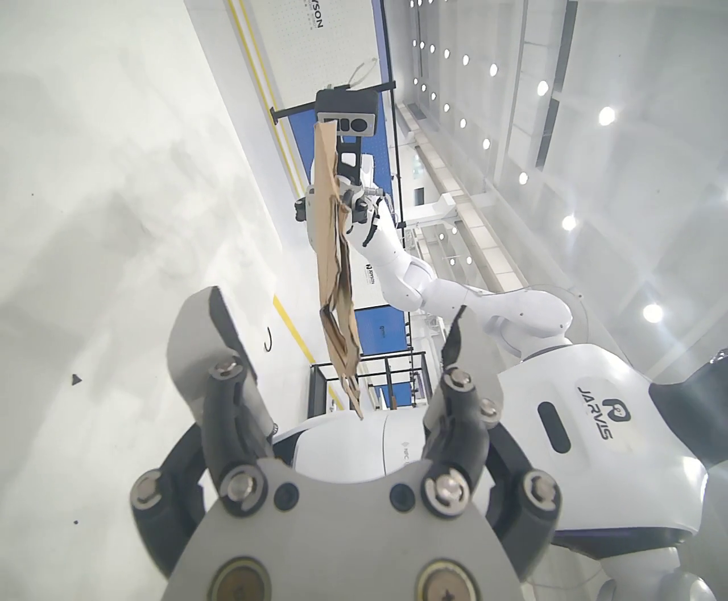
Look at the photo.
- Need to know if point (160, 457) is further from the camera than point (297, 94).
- No
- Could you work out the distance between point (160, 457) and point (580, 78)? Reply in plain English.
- About 5.10 m.
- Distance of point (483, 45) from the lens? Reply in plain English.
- Maybe 4.37 m.
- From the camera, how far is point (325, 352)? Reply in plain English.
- Roughly 3.18 m.
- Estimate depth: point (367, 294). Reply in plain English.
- The depth is 4.37 m.
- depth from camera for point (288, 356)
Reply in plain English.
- 2.14 m, roughly.
